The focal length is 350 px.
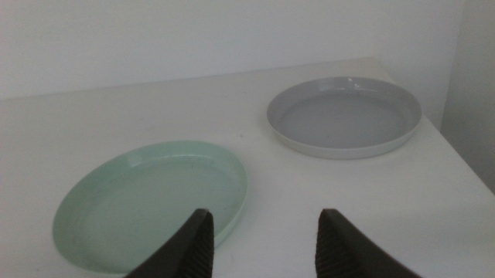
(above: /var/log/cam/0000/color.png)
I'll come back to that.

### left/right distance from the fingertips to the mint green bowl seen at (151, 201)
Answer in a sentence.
It's 10.6 centimetres to the left.

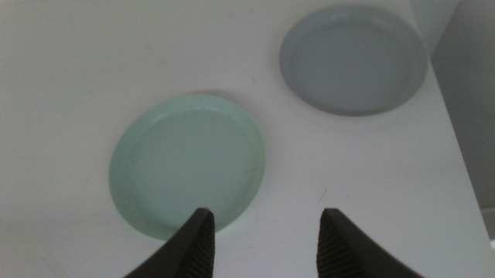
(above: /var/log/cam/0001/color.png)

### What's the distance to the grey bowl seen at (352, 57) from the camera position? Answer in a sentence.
The grey bowl seen at (352, 57) sits about 46.9 centimetres away.

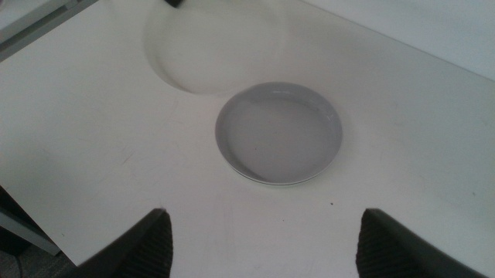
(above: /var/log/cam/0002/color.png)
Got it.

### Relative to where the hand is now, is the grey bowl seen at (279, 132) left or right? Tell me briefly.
Right, that's it.

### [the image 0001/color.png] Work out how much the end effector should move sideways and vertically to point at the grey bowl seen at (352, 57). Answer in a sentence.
Shift 13.1 centimetres to the right and 1.0 centimetres up.

